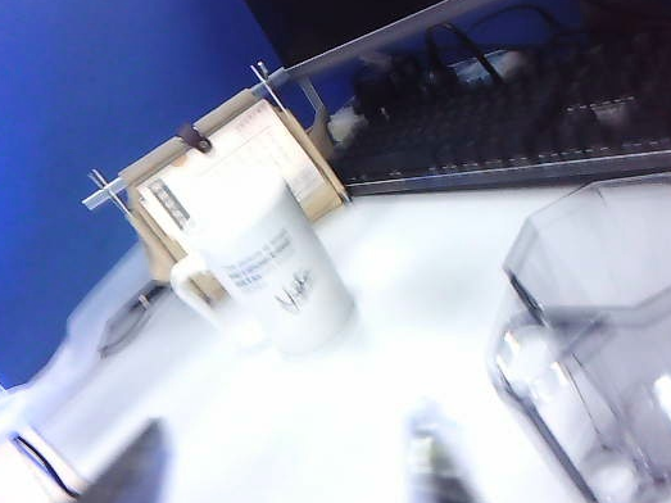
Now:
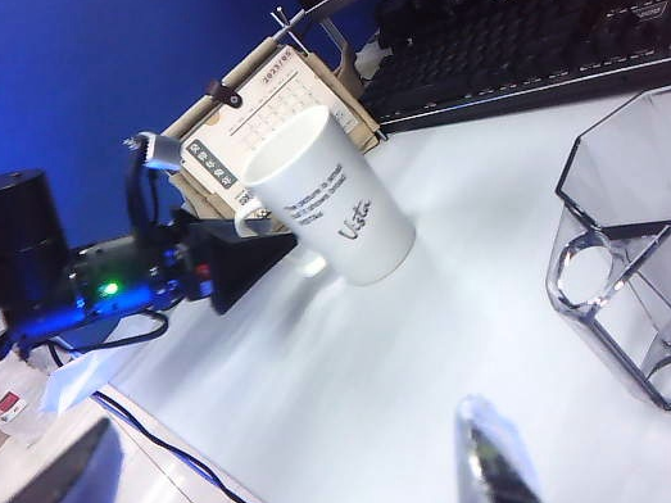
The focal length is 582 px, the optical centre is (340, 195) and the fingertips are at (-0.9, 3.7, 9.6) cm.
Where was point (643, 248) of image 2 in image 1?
[580, 330]
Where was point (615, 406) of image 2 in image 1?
[550, 498]
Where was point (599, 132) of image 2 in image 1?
[548, 215]
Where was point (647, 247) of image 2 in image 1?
[583, 329]
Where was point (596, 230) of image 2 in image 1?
[536, 309]
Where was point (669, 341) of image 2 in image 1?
[609, 446]
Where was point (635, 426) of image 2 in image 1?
out of view
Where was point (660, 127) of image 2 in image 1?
[606, 219]
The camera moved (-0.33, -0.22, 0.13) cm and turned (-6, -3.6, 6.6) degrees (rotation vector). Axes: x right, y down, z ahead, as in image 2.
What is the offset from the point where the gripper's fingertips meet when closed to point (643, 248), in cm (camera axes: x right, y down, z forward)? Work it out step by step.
Match in image 1: (580, 330)
Lens distortion: small
With the camera's turn undone = (580, 330) rotated by (6, 3.6, -6.6) degrees = (630, 239)
Shift in x = 630 − 643 = -13 px
Pixels from centre = 630 − 340 = 290 px
Depth = (focal length × move right − pixels from centre × move ahead) ÷ shift = (582 × (-0.33) − 290 × 0.13) ÷ (-13) = (-192.06 − 37.7) ÷ (-13) = -229.76 ÷ (-13) = 17.7 cm
Right of the camera = (x − centre x) × depth ÷ focal length = (643 − 340) × 17.7 ÷ 582 = 9.2 cm
Down from the camera = (y − centre y) × depth ÷ focal length = (248 − 195) × 17.7 ÷ 582 = 1.6 cm
Offset = (right, down, depth) − fingertips = (9.2, 1.6, 17.7) − (-0.9, 3.7, 9.6) = (10.1, -2.1, 8.1) cm
Would the fingertips close on that exact spot? no
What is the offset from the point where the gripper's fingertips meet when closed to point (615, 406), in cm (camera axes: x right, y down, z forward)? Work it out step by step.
Match in image 1: (550, 498)
Lens distortion: small, but the point shifts too little to triangulate reliably
Depth by eye ≈ 26.0 cm
Right of the camera ≈ 12.2 cm
Down from the camera ≈ 9.3 cm
Offset = (right, down, depth) − fingertips = (12.2, 9.3, 26.0) − (-0.9, 3.7, 9.6) = (13.1, 5.6, 16.4) cm
Would the fingertips close on that exact spot? no
